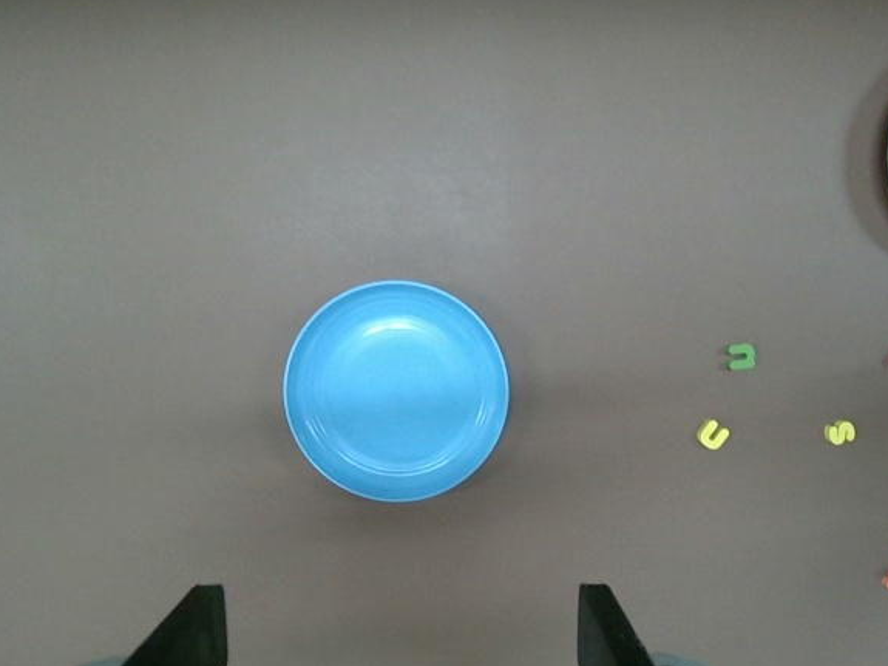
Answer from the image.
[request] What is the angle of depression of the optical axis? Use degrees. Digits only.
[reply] 86
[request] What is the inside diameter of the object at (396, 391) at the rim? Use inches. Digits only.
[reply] 7.3
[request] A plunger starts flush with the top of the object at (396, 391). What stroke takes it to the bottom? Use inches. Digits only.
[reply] 0.8
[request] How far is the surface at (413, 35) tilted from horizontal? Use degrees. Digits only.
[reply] 0
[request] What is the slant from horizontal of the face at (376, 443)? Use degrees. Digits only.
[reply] 4
